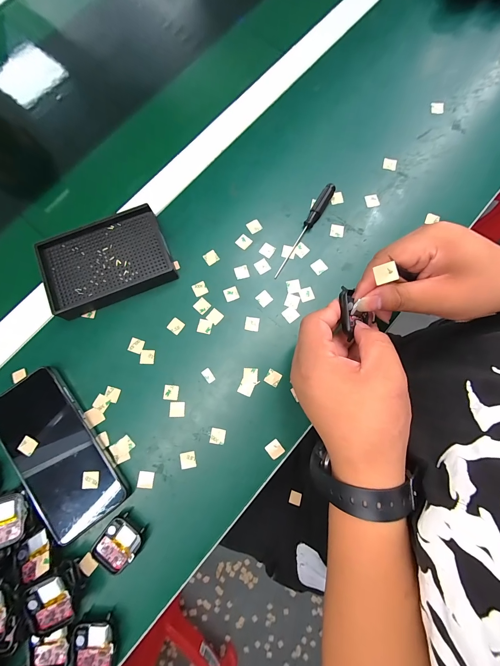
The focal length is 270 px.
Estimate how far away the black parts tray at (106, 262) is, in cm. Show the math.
Edge pixels: (44, 285), (165, 241)
Real size across the line of sight ~ 14.9 cm
Size in pixels = sqrt((165 - 44)**2 + (285 - 241)**2) = 129 px
Distance from the camera = focal length * real size / size in pixels = 270 * 14.9 / 129 = 31.2 cm
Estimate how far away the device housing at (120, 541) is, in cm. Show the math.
Edge pixels: (133, 524), (104, 567)
Real size across the line of sight ~ 5.0 cm
Size in pixels = sqrt((133 - 104)**2 + (567 - 524)**2) = 52 px
Distance from the camera = focal length * real size / size in pixels = 270 * 5.0 / 52 = 26.0 cm
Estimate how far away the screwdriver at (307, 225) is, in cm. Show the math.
Edge pixels: (332, 185), (274, 278)
Real size across the line of sight ~ 13.0 cm
Size in pixels = sqrt((332 - 274)**2 + (278 - 185)**2) = 110 px
Distance from the camera = focal length * real size / size in pixels = 270 * 13.0 / 110 = 31.9 cm
